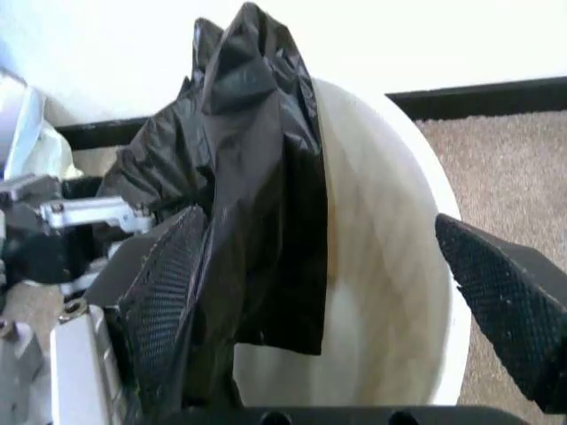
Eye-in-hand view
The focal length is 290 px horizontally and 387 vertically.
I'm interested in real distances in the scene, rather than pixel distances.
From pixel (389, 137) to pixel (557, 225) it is 38.9cm.
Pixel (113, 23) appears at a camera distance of 46.1cm.
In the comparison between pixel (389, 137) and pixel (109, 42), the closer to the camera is pixel (389, 137).
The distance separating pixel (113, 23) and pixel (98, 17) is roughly 2.2cm.
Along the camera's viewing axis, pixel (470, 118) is 50.8cm out.
